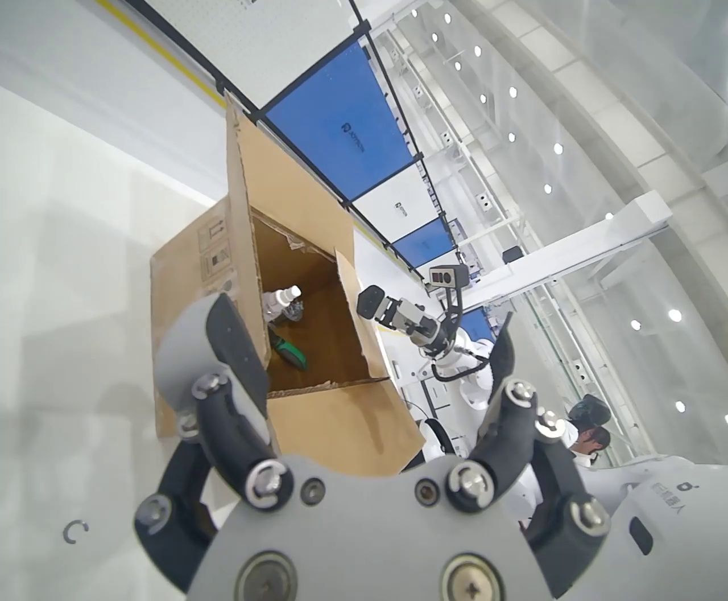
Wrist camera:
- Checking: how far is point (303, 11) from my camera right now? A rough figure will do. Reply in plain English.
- Looking through the camera, point (303, 11) is about 1.7 metres away.
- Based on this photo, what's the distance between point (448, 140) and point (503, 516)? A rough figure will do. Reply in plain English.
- The distance separating point (448, 140) and point (503, 516) is roughly 7.7 metres.
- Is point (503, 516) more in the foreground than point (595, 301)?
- Yes
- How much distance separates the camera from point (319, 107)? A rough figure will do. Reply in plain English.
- Point (319, 107) appears at a camera distance of 2.3 metres.
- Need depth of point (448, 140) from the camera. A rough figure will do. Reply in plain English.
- Point (448, 140) is at a depth of 6.4 metres.
